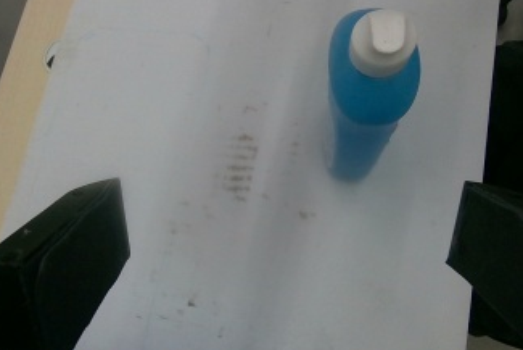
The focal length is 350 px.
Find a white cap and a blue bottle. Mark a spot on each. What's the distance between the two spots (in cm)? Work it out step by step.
White cap: pixel (383, 31), depth ~ 16.9 cm
Blue bottle: pixel (374, 60), depth ~ 17.7 cm
Offset across the image ~ 1.2 cm
Depth offset = 17.7 - 16.9 = 0.8 cm
Straight-line distance = sqrt(offset across the image**2 + depth offset**2) = sqrt(1.2**2 + 0.8**2) = 1.4 cm
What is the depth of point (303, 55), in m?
0.39
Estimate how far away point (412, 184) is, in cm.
34.3
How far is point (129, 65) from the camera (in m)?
0.42
